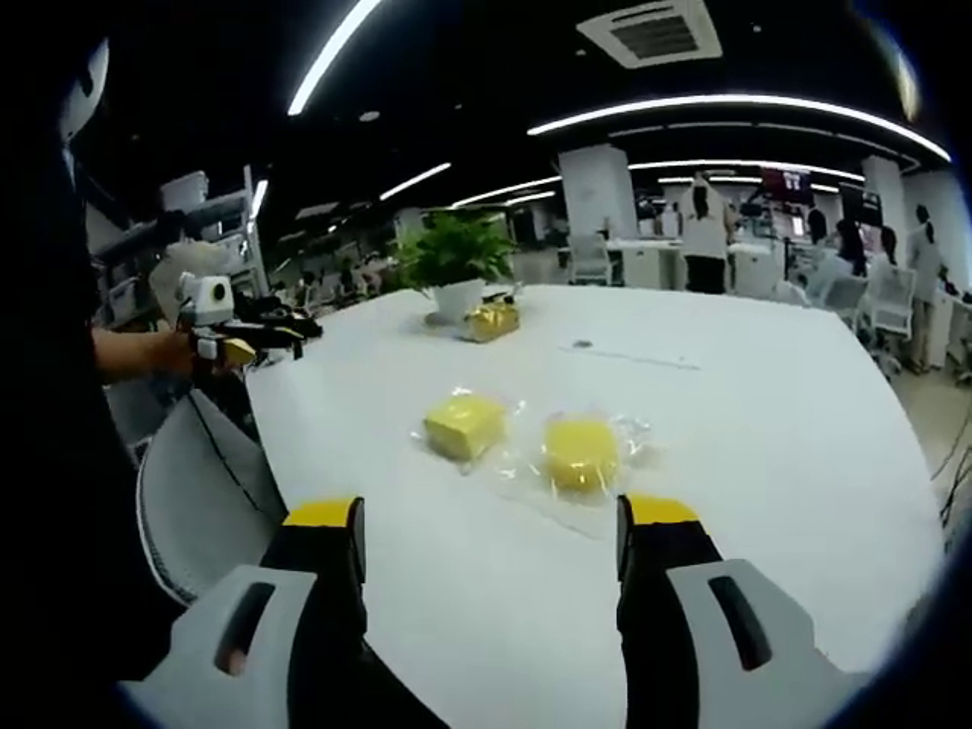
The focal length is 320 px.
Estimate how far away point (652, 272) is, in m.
2.750
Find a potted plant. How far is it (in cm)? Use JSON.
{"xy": [460, 254], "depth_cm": 86.2}
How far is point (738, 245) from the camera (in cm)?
208.9
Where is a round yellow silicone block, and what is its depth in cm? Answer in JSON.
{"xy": [582, 447], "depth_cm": 29.9}
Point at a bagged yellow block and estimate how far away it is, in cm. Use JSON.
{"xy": [463, 426], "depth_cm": 37.1}
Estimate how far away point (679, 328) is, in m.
0.643
